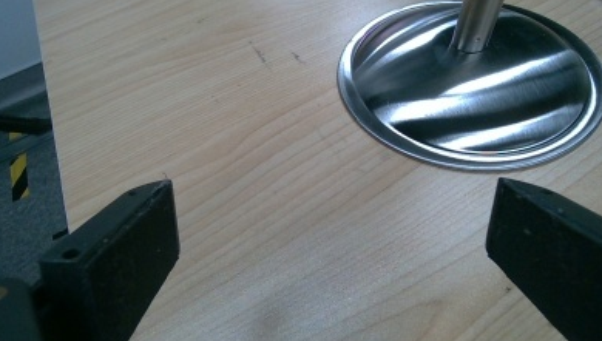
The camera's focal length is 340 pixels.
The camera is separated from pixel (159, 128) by 213 millimeters.
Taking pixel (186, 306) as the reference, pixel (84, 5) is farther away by 167 millimeters.
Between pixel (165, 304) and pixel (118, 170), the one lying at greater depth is pixel (118, 170).
